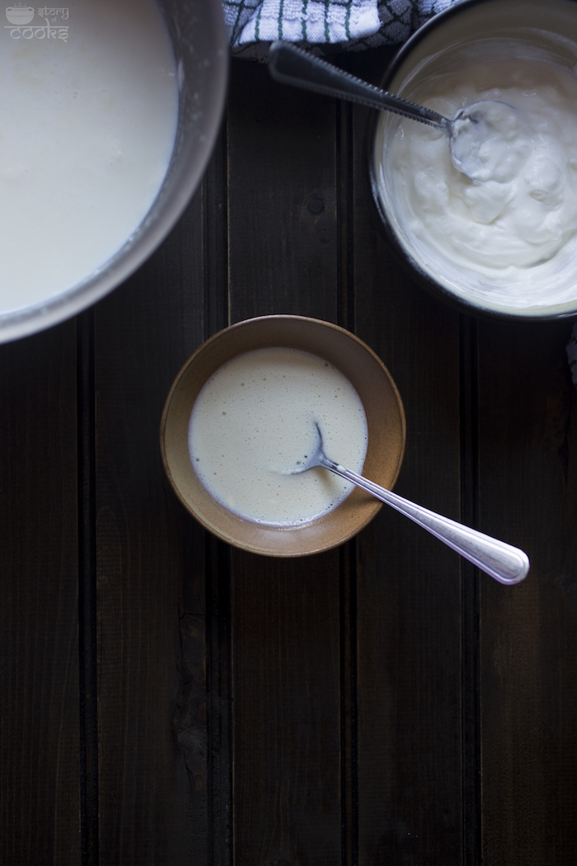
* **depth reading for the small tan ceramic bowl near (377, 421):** 465 millimetres
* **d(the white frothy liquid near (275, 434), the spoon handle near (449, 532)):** 108 millimetres
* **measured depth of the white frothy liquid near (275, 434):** 469 millimetres
